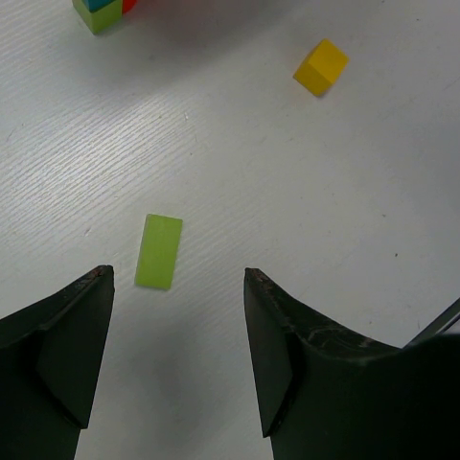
Question: Sweeping a ruler's edge top-to-bottom across the picture, which object does it meet first, the lime green bar or the yellow cube at <321, 66>?
Answer: the yellow cube

Question: If the camera image were accidentally flipped horizontally twice, which side of the gripper would the yellow cube at <321, 66> be on, right or left?
Answer: right

Question: Numbering the items starting from the image's right edge, which gets number 1, the lime green bar or the yellow cube at <321, 66>?
Answer: the yellow cube

